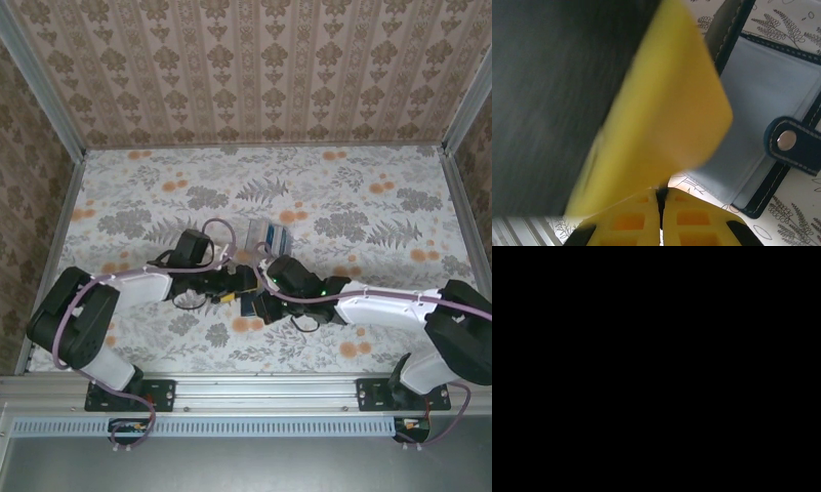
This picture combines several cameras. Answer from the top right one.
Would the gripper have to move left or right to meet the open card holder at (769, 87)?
Relative to the gripper, the open card holder at (769, 87) is on the right.

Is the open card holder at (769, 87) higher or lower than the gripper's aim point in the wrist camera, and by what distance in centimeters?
According to the wrist camera, the open card holder at (769, 87) sits relative to the claw's center line at 3.8 cm up.

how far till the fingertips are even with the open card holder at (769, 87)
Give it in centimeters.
The along-axis distance from the fingertips to the open card holder at (769, 87) works out to 5.6 cm.

